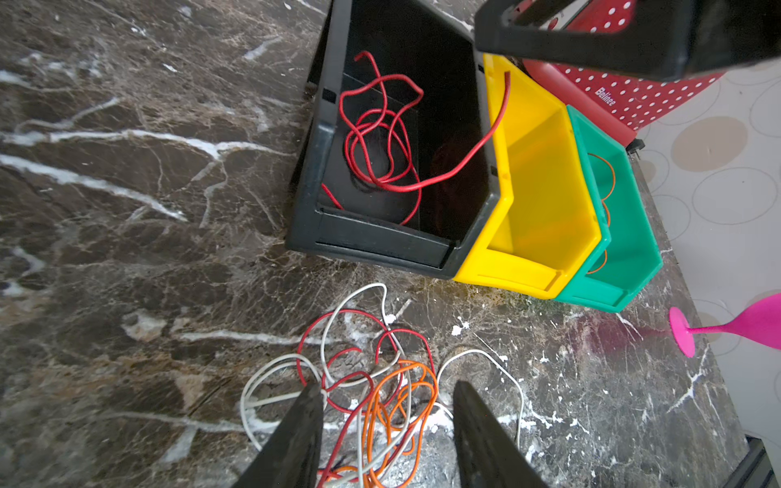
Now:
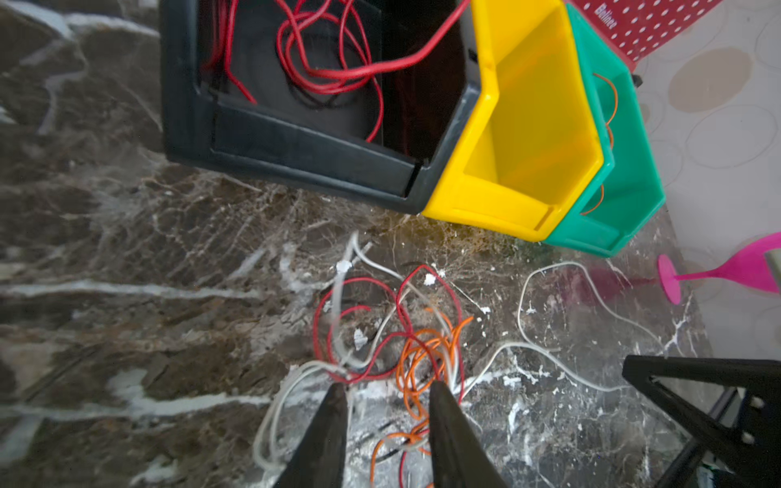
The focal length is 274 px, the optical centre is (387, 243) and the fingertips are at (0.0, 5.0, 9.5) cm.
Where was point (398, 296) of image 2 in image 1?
[431, 344]
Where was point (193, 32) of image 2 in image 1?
[319, 178]
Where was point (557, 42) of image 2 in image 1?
[559, 137]
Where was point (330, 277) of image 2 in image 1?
[379, 328]
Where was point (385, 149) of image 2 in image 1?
[428, 234]
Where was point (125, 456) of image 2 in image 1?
[243, 461]
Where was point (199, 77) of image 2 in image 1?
[317, 201]
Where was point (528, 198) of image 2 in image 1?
[539, 265]
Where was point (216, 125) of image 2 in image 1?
[320, 227]
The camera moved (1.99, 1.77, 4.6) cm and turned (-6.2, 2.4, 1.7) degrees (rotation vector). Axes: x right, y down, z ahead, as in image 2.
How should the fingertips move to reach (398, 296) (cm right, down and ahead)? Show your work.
Same point in image 1: (431, 344)
Lens distortion: small
Without the rotation = (431, 344) rotated by (6.2, -2.4, -1.7) degrees = (420, 310)
Shift in x = 420 - 398 = 22 px
Pixels from centre = 420 - 387 = 33 px
Depth = (focal length * move right - pixels from centre * move ahead) / shift = (274 * 1.99 - 33 * 4.6) / 22 = (545.26 - 151.8) / 22 = 393.46 / 22 = 17.9 cm
Right of the camera ~ 0.7 cm
Down from the camera ~ 3.2 cm
Offset = (right, down, depth) - fingertips = (0.7, 3.2, 17.9) - (0.0, 5.0, 9.5) = (0.7, -1.8, 8.4) cm
Between the fingers? no
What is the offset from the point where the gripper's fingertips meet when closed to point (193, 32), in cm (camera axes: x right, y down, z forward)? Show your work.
Same point in image 1: (319, 178)
Lens distortion: small
Without the rotation = (319, 178) rotated by (6.2, -2.4, -1.7) degrees = (302, 147)
Shift in y = 147 - 32 = 115 px
Pixels from centre = 147 - 243 = -96 px
Depth = (focal length * move down - pixels from centre * move ahead) / shift = (274 * 1.77 - (-96) * 4.6) / 115 = (484.98 - (-441.6)) / 115 = 926.58 / 115 = 8.1 cm
Right of the camera ~ -5.7 cm
Down from the camera ~ -5.8 cm
Offset = (right, down, depth) - fingertips = (-5.7, -5.8, 8.1) - (0.0, 5.0, 9.5) = (-5.7, -10.8, -1.4) cm
Between the fingers? no
